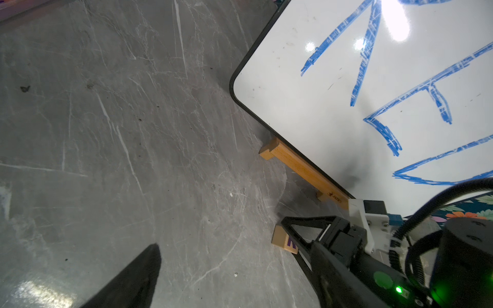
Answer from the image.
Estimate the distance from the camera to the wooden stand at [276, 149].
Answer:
0.25 m
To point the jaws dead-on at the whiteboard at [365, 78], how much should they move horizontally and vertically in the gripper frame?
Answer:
right by 0.14 m and up by 0.07 m
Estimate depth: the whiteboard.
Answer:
0.19 m
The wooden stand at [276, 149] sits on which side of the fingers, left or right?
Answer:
right
